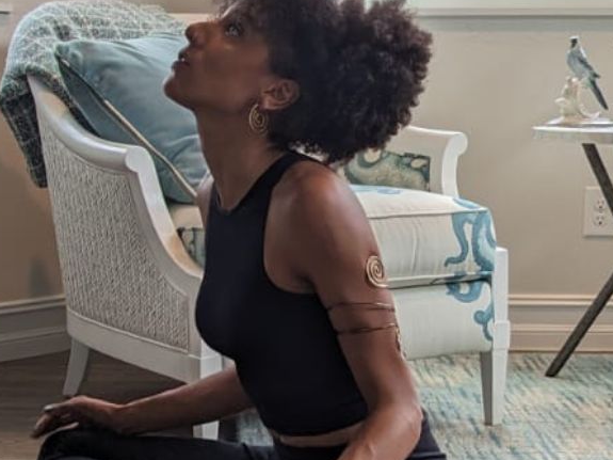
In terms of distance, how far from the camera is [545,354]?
4.01 meters

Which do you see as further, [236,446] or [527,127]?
[527,127]

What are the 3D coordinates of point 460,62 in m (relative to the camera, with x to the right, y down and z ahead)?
(0.40, -0.44, 4.05)

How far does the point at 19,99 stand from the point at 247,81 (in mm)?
1389

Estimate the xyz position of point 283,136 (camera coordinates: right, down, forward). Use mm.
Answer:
(-31, -124, 2016)

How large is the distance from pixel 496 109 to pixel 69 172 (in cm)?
139

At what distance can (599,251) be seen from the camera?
13.4 feet

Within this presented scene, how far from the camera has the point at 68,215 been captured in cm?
318

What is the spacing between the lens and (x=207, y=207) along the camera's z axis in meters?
2.20

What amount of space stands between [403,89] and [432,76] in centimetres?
209

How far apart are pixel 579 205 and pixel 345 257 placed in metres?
2.28

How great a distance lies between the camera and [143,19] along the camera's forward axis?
3.56 metres

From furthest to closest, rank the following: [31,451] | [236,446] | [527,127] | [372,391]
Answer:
1. [527,127]
2. [31,451]
3. [236,446]
4. [372,391]

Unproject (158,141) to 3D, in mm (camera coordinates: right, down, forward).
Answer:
(-296, -177, 3037)

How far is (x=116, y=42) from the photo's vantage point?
3.15 m

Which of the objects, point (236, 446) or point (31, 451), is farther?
point (31, 451)

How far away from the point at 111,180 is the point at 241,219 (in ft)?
3.13

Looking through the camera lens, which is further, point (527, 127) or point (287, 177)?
point (527, 127)

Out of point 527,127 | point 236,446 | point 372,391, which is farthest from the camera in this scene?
point 527,127

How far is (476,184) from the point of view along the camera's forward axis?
13.4 feet

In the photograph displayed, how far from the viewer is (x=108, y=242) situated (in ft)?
9.92

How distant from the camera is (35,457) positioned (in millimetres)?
2862

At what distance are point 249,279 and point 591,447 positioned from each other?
1.21 metres
